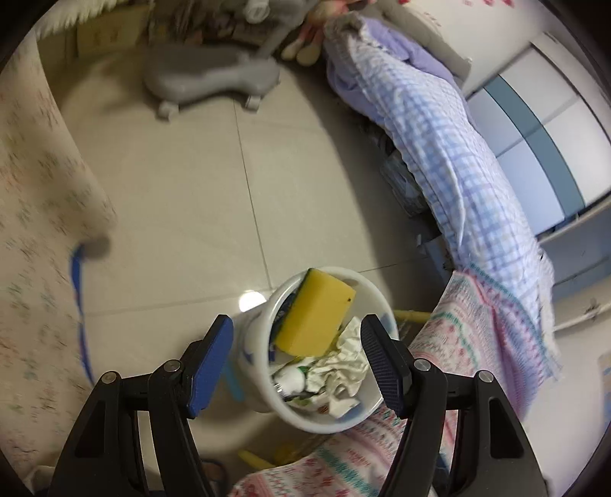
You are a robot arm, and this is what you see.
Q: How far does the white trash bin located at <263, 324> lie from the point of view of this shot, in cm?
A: Depth: 20.9 centimeters.
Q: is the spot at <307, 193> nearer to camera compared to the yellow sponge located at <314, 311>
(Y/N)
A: N
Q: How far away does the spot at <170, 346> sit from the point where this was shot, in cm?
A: It's 41.2 centimeters away.
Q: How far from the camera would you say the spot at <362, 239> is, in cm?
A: Roughly 76.1 centimeters.
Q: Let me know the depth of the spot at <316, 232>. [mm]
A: Roughly 681 millimeters from the viewpoint.
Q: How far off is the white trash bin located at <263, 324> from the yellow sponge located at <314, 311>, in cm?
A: They're about 5.1 centimeters apart.
